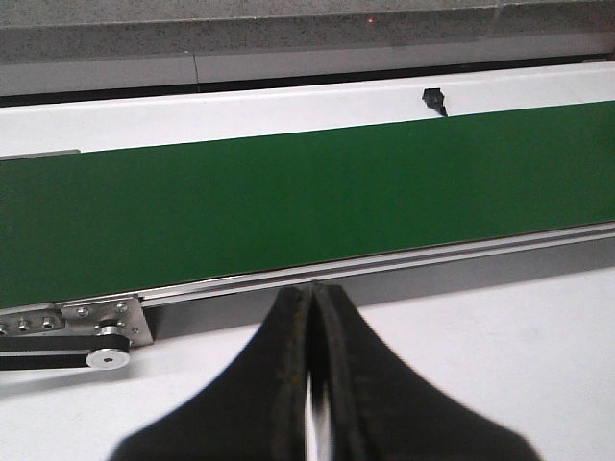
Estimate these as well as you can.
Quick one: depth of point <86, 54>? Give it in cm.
About 52.8 centimetres.

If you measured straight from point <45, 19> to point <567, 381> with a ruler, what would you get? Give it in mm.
About 595 millimetres.

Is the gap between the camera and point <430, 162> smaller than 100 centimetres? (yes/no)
Yes.

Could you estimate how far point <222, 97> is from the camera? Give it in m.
About 0.588 metres.

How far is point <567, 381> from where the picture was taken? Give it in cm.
About 35.9 centimetres.

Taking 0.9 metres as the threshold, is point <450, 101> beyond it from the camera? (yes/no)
No.

